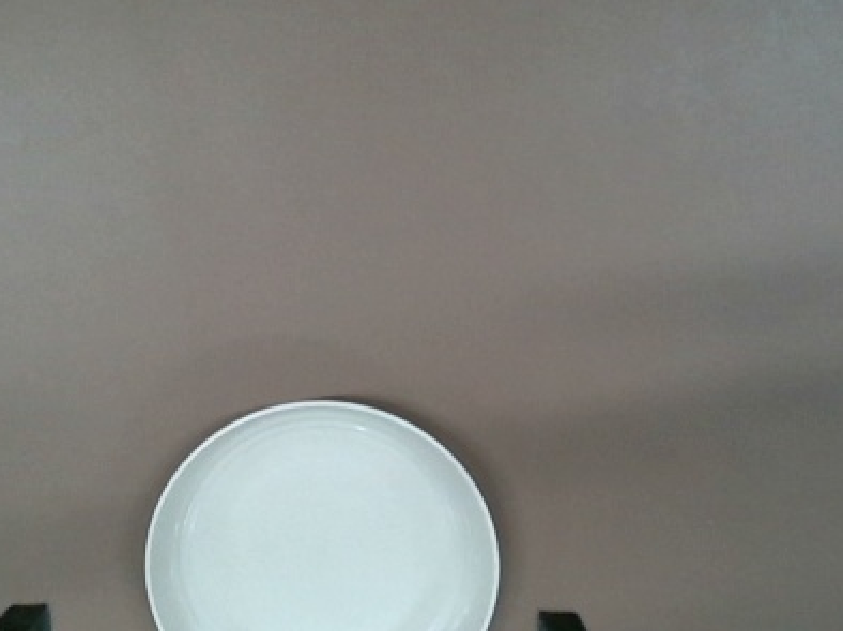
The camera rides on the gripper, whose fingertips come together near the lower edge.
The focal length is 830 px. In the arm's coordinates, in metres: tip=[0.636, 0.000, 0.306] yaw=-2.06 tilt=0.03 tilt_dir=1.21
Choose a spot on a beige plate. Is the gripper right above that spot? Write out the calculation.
Beige plate: pixel (324, 567)
Spot straight below the gripper: (349, 369)
Error right in the picture: about -0.017 m
Error up in the picture: about -0.115 m
Picture right, in the arm's axes = (cos(yaw), sin(yaw)) = (cos(-2.06), sin(-2.06)) = (-0.470, -0.883)
Picture up, in the arm's axes = (-sin(yaw), cos(yaw)) = (0.883, -0.470)
Move = error right * picture right + error up * picture up = -0.017 * (-0.470, -0.883) + (-0.115) * (0.883, -0.470) = (-0.094, 0.069) m
Goal = tip + move = (0.636, 0.000) + (-0.094, 0.069) = (0.542, 0.069) m
Distance to move = sqrt((-0.094)^2 + 0.069^2) = 0.117 m
Lined up (within 0.02 m)? 0.117 >= 0.02, so no
